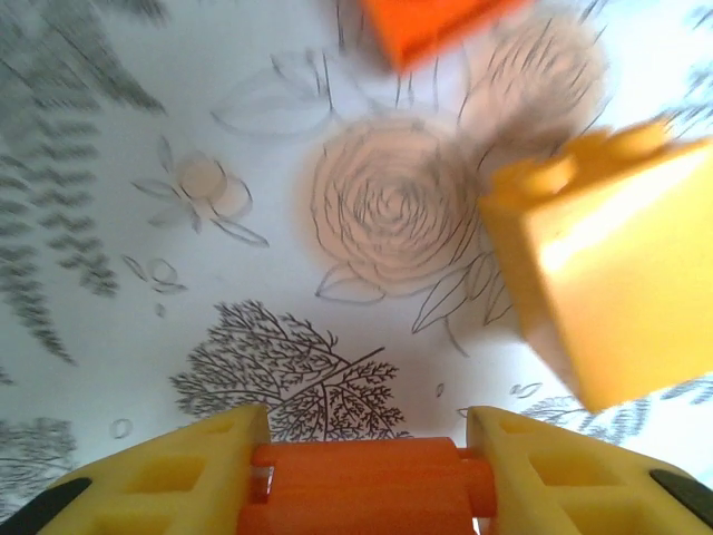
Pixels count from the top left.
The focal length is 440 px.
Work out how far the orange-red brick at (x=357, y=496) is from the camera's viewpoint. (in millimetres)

70 mm

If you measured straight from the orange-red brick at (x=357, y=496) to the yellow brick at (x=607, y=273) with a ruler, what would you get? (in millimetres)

54 mm

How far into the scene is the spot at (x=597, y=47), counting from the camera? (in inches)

3.5 in

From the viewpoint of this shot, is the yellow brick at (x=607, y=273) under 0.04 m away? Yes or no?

No

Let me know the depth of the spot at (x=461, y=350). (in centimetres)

10.6 cm

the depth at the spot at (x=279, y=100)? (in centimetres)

9.4 cm

